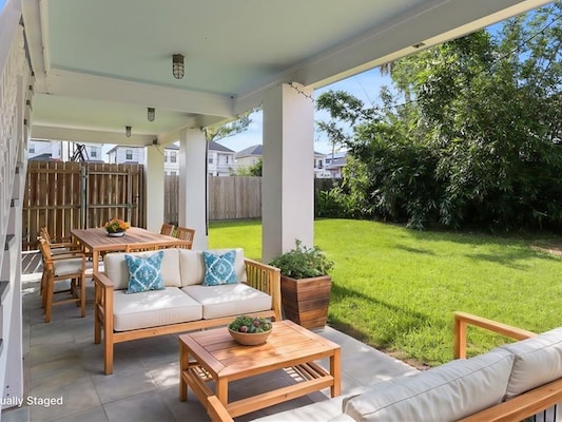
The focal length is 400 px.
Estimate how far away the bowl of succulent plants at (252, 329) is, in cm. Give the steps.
Opposite edges: (227, 329), (272, 329)
Actual size ≈ 30.3 cm
Size in pixels = 272 - 227 = 45 px
Distance from the camera = focal length * actual size / size in pixels = 400 * 30.3 / 45 = 269.3 cm
